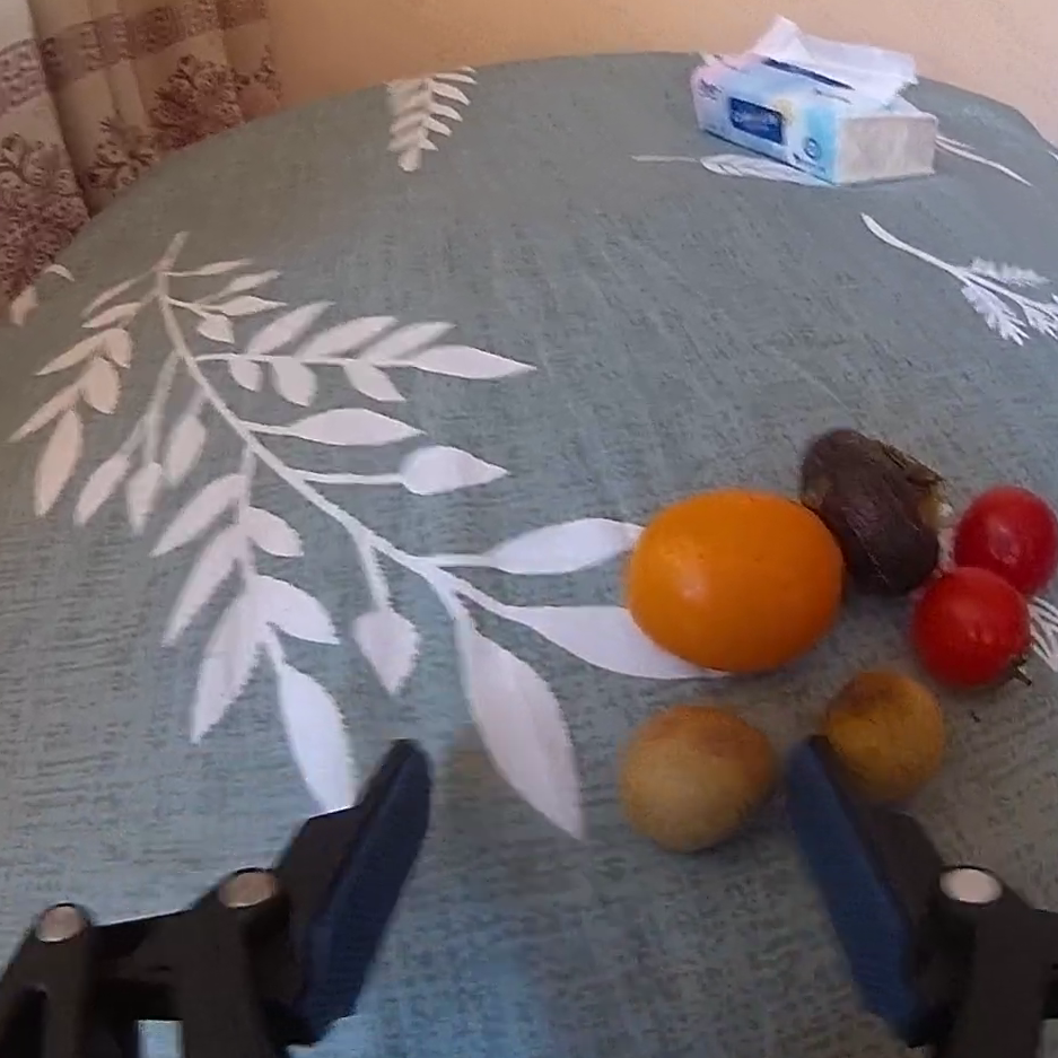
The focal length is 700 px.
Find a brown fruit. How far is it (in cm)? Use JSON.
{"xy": [701, 770], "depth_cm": 11.0}
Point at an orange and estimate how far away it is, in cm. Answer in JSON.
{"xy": [732, 576], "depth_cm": 12.7}
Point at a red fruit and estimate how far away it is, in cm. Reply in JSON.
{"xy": [1008, 531], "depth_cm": 14.1}
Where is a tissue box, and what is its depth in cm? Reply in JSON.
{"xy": [801, 117], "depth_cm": 30.0}
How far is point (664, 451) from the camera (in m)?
0.189
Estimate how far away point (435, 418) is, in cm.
19.9
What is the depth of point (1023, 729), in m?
0.132
